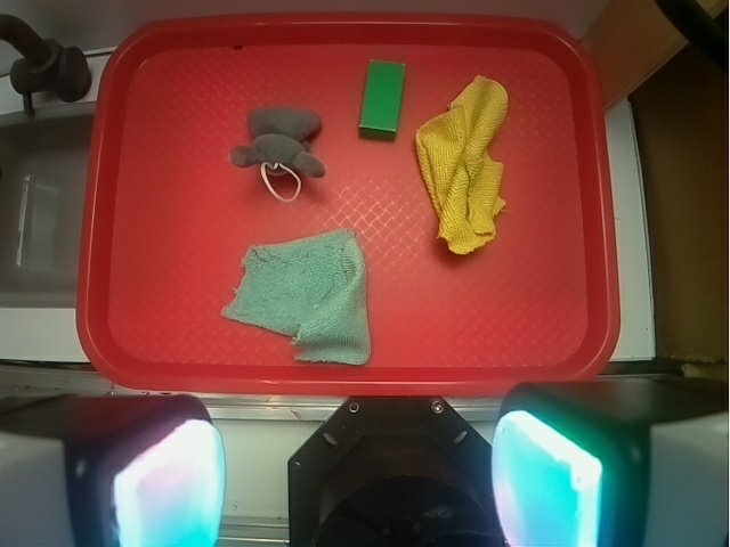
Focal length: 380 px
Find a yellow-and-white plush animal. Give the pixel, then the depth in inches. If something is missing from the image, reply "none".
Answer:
none
Tell me how far into the scene the point at (140, 244) sits, measured from the camera. Give it in inches.
Answer:
11.8
How far does the camera sit from the gray animal, in inches? If something is missing from the image, reply "none".
Answer:
10.3
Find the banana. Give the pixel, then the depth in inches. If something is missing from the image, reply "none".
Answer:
none
distance from camera to the point at (501, 269), in inches?
Answer:
11.4
